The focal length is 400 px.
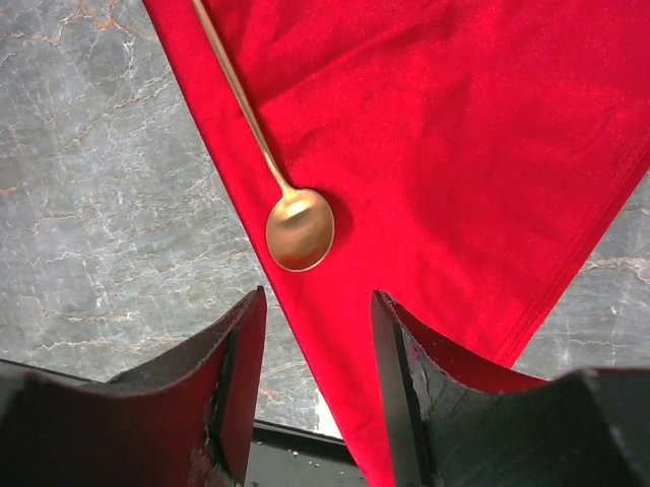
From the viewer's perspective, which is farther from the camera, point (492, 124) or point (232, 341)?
point (492, 124)

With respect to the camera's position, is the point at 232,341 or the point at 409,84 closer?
the point at 232,341

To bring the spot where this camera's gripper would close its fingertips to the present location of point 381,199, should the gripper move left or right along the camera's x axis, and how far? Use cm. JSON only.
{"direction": "right", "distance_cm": 3.7}

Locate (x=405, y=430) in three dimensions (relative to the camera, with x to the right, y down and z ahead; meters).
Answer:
(0.019, 0.044, 0.092)

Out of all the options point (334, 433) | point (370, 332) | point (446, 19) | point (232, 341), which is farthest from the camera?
point (334, 433)

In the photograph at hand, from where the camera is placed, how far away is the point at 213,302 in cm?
30.1

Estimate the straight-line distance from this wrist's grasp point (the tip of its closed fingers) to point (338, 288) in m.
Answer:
0.11

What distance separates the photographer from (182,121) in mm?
265

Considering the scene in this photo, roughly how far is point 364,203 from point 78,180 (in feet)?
0.75

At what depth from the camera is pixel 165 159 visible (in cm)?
27.8

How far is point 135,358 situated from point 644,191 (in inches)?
14.98

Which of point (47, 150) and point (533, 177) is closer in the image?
point (533, 177)

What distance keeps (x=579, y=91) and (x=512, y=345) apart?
14.3 centimetres

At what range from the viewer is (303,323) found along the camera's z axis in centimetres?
27.6

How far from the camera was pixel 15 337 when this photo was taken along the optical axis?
1.295 feet

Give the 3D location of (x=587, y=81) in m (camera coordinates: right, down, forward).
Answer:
(0.127, -0.078, 0.188)

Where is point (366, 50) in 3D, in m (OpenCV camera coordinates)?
(0.024, -0.106, 0.216)

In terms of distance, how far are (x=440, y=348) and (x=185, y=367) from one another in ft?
0.18

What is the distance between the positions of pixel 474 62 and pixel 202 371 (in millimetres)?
199

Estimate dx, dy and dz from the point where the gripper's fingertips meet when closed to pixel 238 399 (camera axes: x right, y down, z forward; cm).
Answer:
(-1.9, 1.8, -5.0)

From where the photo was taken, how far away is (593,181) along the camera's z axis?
0.20 m

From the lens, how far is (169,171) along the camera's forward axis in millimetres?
281

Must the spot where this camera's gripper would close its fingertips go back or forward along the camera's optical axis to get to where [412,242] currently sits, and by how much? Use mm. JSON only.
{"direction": "forward", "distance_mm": 89}

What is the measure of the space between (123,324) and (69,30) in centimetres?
22.7

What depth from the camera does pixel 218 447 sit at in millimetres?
82

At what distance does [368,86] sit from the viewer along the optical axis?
221 millimetres

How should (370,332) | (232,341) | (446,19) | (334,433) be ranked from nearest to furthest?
(232,341), (446,19), (370,332), (334,433)
